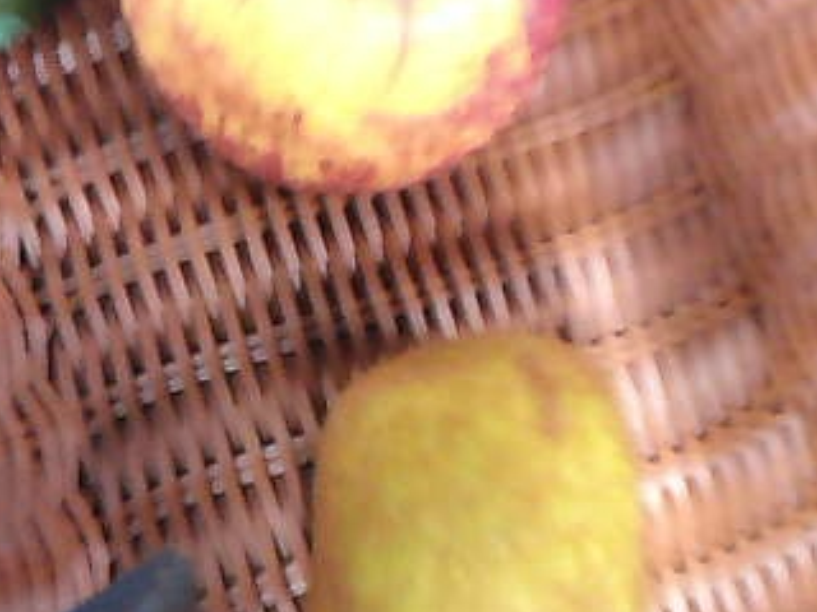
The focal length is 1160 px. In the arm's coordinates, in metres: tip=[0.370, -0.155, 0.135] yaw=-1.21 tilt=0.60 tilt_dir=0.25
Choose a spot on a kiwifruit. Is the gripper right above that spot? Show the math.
Kiwifruit: pixel (476, 552)
Where the gripper would land: (536, 579)
Gap right in the image: about -0.008 m
Gap up in the image: about 0.003 m
Image right, in the arm's axes = (cos(yaw), sin(yaw)) = (cos(-1.21), sin(-1.21)) = (0.353, -0.936)
Image up, in the arm's axes = (-sin(yaw), cos(yaw)) = (0.936, 0.353)
Move = gap right * image right + gap up * image up = -0.008 * (0.353, -0.936) + 0.003 * (0.936, 0.353) = (0.000, 0.009) m
Goal = tip + move = (0.370, -0.155) + (0.000, 0.009) = (0.370, -0.146) m
Distance to move = sqrt(0.000^2 + 0.009^2) = 0.009 m
Lined up (within 0.02 m)? 0.009 < 0.02, so yes
